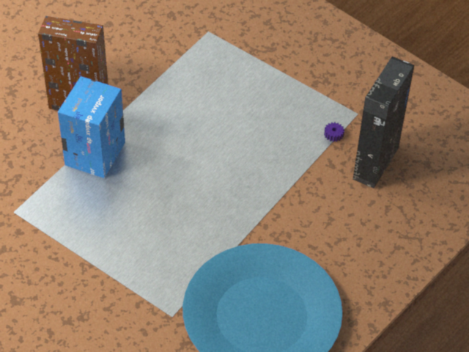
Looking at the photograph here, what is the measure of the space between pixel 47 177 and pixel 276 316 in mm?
408

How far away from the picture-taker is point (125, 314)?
67.25 inches

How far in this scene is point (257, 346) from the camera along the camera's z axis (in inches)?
66.02

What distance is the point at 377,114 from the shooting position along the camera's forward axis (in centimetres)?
173.0

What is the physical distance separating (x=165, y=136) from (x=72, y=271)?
0.274 m

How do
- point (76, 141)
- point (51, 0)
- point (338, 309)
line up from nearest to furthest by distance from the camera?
point (338, 309), point (76, 141), point (51, 0)

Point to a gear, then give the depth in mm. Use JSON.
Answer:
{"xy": [334, 132], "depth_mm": 1900}

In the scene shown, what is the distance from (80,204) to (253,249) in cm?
26.3

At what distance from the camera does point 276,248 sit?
1758 mm

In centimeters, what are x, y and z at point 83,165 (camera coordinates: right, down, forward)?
(-22.1, -1.6, 184.5)

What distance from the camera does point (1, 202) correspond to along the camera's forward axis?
1822 mm

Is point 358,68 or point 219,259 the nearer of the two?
point 219,259

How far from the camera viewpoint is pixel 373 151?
1791mm

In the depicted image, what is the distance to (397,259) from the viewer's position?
1.774 metres

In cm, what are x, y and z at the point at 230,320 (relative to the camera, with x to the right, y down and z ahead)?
(-0.5, 19.5, 170.2)

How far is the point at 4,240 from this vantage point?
1780 mm

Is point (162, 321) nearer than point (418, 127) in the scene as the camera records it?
Yes

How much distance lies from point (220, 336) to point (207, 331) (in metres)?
0.019
